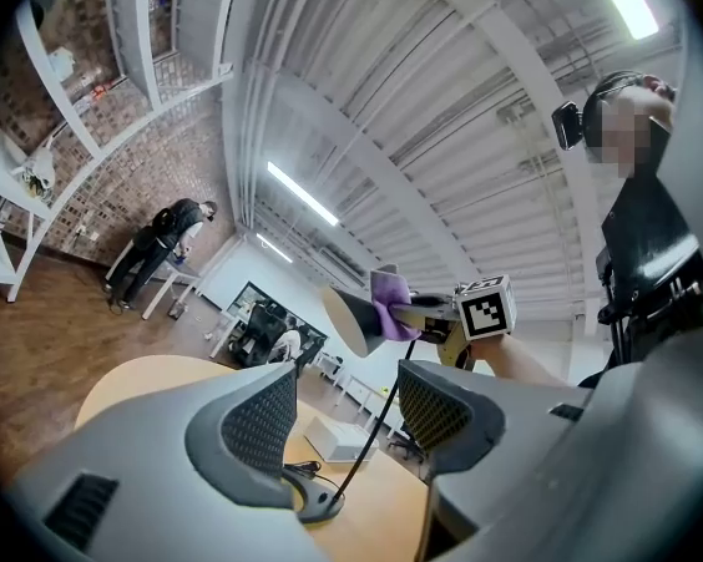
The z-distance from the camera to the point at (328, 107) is 150 cm.
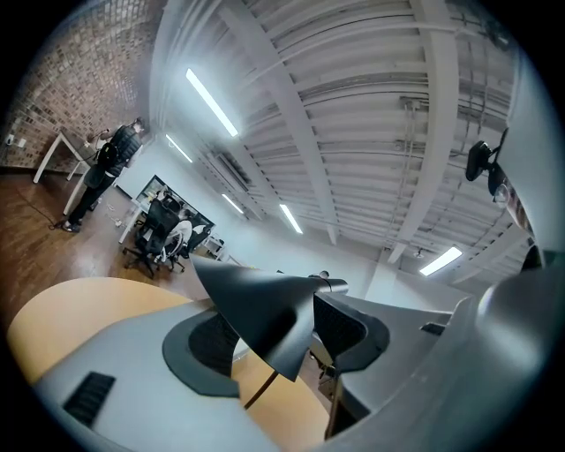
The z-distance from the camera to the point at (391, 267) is 261 cm.
